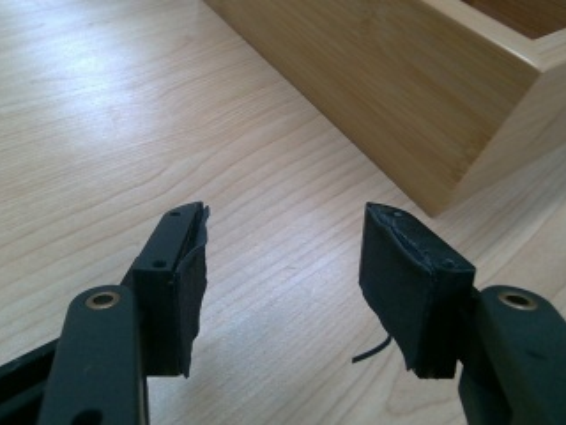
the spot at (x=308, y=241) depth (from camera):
159 mm
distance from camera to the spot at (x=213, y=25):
249 mm
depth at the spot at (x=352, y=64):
178 mm
